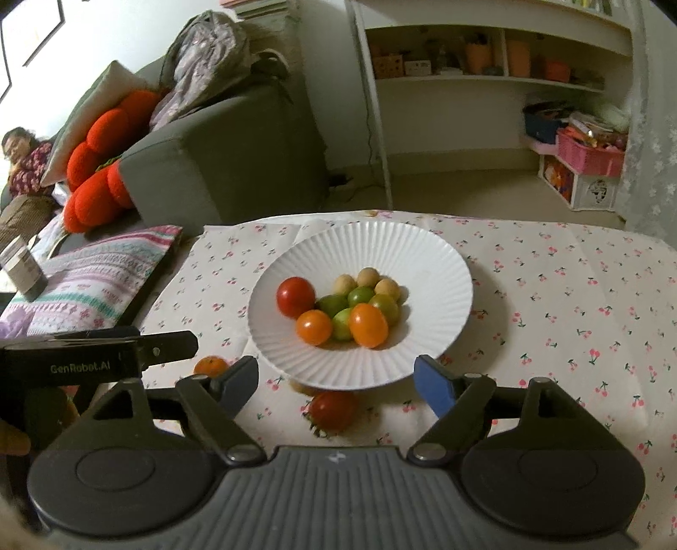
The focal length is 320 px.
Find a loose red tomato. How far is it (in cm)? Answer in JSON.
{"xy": [333, 411], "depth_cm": 21.7}
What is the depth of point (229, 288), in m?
0.397
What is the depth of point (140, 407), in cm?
6.4
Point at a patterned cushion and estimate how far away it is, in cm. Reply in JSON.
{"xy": [93, 275], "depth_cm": 38.8}
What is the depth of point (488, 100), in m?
1.012
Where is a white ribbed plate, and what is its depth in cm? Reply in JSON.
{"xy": [432, 258], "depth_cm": 30.8}
